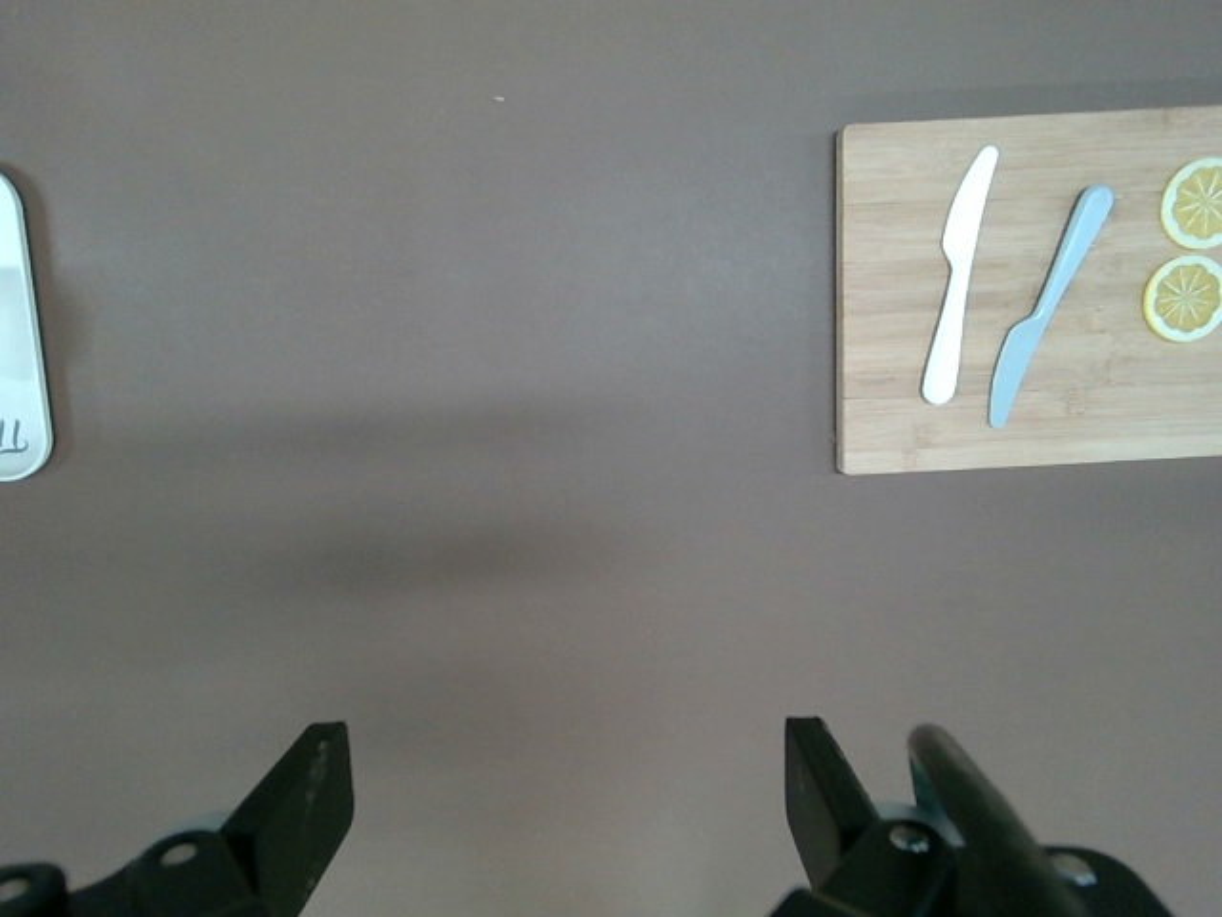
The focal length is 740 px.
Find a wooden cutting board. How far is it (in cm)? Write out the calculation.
Position in the image: (1110, 392)
Endpoints: (1021, 117), (1038, 463)
Size in the image = √((1038 - 1021)² + (463 - 117)²) = 346 px
Physical size ≈ 23.6 cm
Distance from the camera = focal length · physical size / size in the image = 740 · 23.6 / 346 = 50.5 cm
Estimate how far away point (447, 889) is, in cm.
59.9
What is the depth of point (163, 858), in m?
0.102
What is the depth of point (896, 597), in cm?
55.8
